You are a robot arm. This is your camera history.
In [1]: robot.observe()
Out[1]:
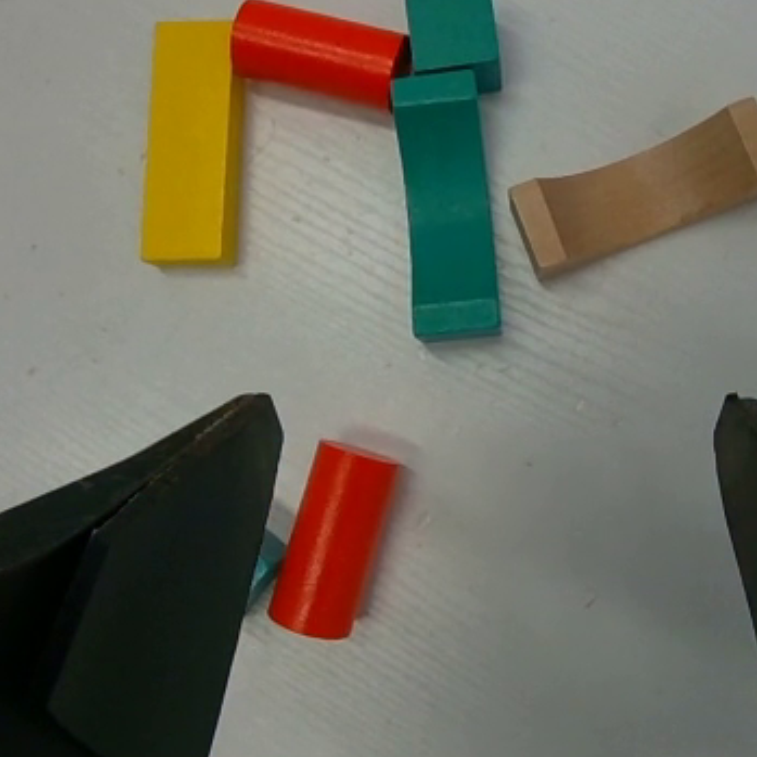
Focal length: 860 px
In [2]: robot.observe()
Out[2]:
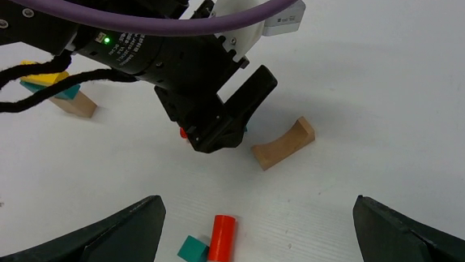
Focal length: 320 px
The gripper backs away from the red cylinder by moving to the right.
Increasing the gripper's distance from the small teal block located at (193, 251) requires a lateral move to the right.
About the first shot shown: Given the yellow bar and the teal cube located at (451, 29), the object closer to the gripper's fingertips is the teal cube.
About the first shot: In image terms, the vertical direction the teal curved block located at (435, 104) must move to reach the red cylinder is down.
